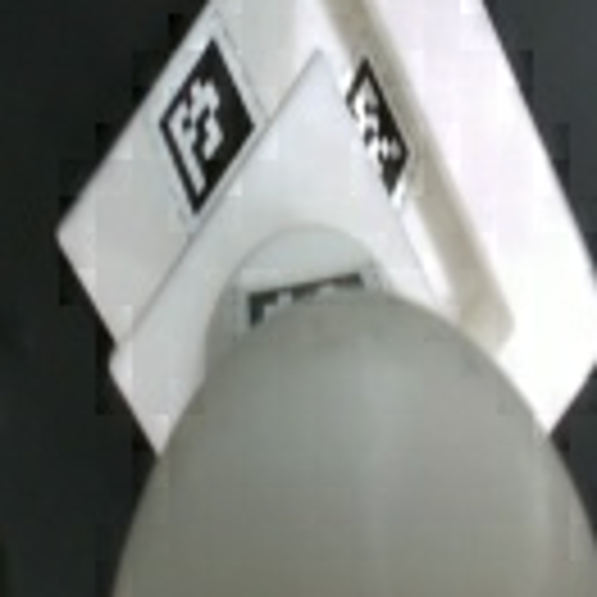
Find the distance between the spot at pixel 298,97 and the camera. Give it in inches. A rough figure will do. Somewhere near 6 inches.
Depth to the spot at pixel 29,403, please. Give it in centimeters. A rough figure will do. Approximately 21 centimeters.
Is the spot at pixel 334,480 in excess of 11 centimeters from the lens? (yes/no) No.
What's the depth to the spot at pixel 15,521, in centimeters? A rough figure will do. It's 21 centimeters away.
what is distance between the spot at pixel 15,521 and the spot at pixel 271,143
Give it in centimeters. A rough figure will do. approx 12 centimeters
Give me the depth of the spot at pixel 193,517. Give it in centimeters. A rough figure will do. Close to 9 centimeters.
